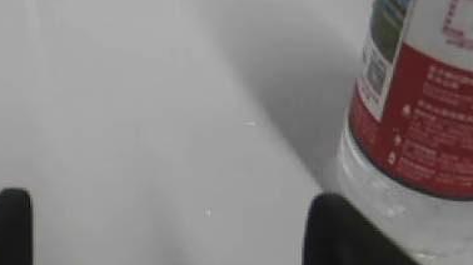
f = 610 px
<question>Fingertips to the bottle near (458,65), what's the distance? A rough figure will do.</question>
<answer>9 centimeters</answer>
